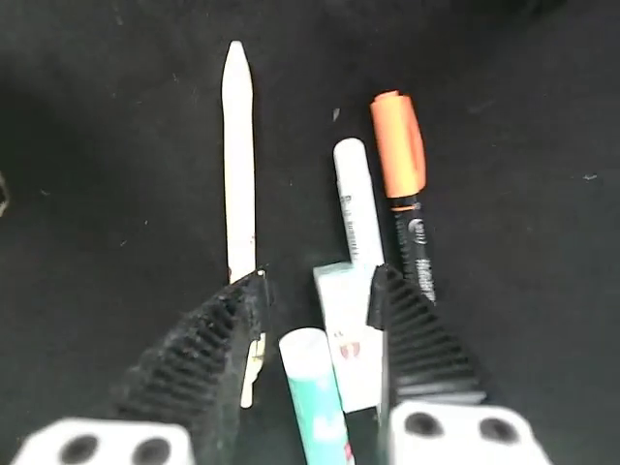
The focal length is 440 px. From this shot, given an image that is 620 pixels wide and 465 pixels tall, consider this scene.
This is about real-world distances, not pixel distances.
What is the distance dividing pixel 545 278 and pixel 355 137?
0.109 m

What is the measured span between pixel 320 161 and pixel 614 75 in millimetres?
135

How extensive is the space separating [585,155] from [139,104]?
0.619 ft

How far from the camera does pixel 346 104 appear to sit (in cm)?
17.7

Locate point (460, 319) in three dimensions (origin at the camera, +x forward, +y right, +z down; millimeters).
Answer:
(197, 70, 41)

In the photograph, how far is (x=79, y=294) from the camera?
176 mm

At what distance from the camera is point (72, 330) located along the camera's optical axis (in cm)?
17.8

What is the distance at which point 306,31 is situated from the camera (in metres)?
0.171

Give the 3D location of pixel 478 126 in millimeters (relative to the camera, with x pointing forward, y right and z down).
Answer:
(185, 73, -42)

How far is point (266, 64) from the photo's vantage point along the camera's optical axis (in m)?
0.171

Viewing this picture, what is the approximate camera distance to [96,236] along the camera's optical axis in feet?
0.570

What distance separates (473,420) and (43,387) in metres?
0.175

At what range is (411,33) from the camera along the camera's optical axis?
17.6cm

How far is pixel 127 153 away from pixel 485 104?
14.7 centimetres

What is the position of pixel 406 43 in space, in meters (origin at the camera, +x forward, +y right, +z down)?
(0.176, 0.041, -0.074)

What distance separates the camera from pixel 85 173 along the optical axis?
0.558 ft

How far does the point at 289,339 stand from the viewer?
0.186 meters

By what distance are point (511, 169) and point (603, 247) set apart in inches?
2.34
